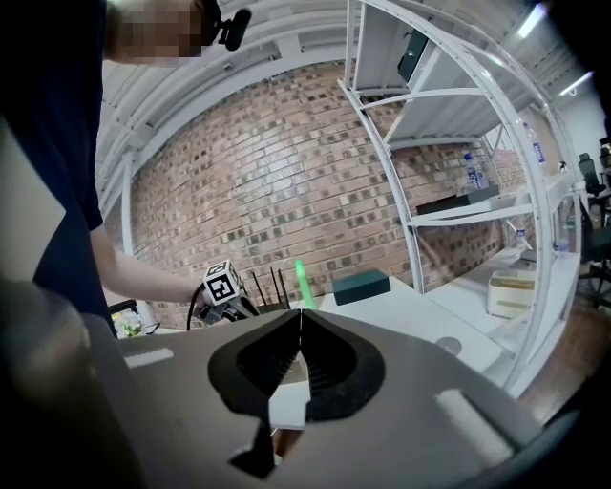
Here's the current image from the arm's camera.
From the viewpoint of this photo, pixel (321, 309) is 575 mm away.
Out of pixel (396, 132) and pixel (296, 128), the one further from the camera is pixel (296, 128).
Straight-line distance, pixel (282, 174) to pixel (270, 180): 70 mm.
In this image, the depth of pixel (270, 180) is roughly 745 mm.
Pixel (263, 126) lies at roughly 736 mm from the camera.
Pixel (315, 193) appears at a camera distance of 714 mm.
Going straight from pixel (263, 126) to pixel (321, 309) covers 1061 mm.
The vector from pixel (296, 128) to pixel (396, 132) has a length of 534 mm.
